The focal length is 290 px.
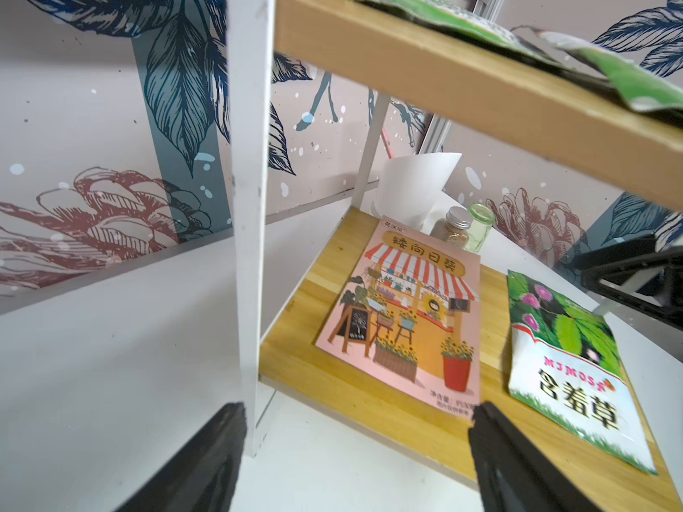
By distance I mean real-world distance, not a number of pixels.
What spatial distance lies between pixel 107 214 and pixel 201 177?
0.126 metres

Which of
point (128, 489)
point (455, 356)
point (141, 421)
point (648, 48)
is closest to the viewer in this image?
point (455, 356)

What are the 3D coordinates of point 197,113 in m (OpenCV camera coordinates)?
(-0.195, -0.184, 0.404)

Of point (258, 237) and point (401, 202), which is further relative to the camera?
point (401, 202)

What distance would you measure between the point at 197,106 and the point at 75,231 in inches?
8.39

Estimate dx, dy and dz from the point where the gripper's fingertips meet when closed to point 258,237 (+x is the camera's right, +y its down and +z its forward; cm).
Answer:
(-3.7, -5.5, 1.3)

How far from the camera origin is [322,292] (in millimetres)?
233

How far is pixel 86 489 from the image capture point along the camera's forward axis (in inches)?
10.01

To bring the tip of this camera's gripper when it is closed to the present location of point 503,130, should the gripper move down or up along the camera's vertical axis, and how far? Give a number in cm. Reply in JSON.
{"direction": "up", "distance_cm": 8.5}

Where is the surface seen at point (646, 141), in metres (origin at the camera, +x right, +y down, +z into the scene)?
(0.088, -0.031, 0.077)

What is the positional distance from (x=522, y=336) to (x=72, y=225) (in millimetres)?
515

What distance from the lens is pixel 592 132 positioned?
0.260 feet

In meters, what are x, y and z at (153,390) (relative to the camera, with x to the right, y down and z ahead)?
(-0.193, 0.129, 0.312)

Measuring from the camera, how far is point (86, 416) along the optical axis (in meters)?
0.287

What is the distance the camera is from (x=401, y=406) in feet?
0.594

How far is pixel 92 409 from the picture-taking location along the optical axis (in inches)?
11.48

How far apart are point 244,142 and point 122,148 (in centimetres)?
37.9

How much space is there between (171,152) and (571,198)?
77.2cm

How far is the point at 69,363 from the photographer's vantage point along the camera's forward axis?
0.315 m

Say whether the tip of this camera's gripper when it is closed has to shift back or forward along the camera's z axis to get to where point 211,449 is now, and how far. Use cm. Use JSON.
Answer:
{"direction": "back", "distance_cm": 2.0}

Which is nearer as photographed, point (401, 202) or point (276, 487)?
point (276, 487)

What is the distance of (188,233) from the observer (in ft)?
1.584

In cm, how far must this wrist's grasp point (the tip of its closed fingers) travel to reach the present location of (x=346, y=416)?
8.6

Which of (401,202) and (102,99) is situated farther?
(401,202)

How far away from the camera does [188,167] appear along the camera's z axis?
0.436 metres

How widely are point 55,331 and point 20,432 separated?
9.6cm

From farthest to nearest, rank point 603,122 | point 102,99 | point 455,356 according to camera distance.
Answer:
point 102,99 → point 455,356 → point 603,122
